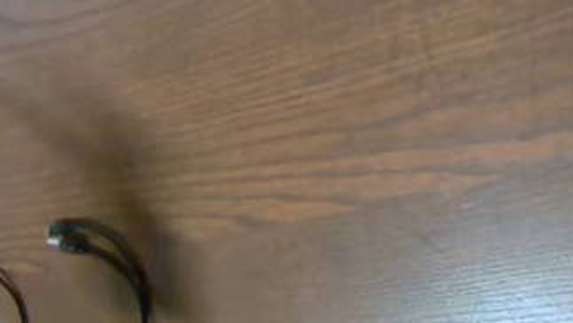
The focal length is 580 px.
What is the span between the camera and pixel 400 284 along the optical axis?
15.08 inches

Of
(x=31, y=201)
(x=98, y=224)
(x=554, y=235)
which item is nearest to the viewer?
(x=554, y=235)

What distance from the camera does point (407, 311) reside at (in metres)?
0.381

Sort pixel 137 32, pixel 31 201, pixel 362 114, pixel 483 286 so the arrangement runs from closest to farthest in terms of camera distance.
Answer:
pixel 483 286
pixel 362 114
pixel 137 32
pixel 31 201

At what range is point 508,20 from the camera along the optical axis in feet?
1.091

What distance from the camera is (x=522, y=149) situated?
33.2 centimetres

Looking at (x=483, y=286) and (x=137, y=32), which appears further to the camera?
(x=137, y=32)

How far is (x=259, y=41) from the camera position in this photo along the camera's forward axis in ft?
1.410

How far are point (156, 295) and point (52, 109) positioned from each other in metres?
0.193

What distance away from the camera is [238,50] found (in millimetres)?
440

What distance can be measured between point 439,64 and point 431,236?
111mm

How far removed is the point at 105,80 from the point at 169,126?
7.7cm

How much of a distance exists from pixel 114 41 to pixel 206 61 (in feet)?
0.317

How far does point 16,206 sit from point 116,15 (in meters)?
0.222

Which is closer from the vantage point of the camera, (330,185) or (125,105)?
(330,185)

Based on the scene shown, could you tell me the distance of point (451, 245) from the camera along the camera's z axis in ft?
1.185

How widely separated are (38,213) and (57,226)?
1.21 inches

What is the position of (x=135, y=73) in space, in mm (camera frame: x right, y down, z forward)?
(-119, -70, 497)

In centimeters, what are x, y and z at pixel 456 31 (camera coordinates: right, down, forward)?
(10.6, -8.1, 35.0)

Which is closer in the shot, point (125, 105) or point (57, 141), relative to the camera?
point (125, 105)

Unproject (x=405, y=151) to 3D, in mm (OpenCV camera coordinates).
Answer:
(79, -6, 374)

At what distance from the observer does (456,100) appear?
35.3 centimetres

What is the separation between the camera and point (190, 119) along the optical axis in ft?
1.542
